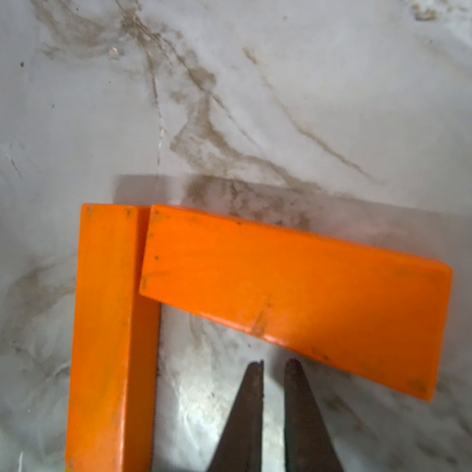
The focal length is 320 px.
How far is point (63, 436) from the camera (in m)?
0.14
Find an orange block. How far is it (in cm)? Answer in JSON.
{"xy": [337, 300], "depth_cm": 8.1}
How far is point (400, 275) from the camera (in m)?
0.07
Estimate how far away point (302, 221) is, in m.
0.10
